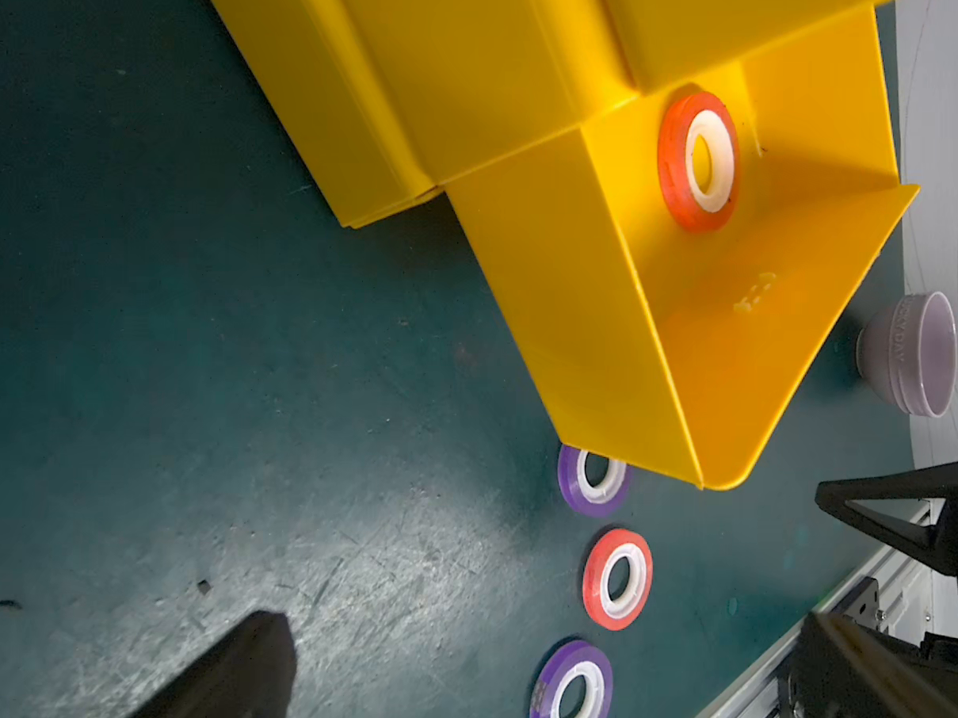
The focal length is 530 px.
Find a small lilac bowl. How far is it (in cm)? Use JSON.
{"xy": [906, 345], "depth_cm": 48.9}
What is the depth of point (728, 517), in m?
0.386
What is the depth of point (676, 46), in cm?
8.7
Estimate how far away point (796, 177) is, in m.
0.288
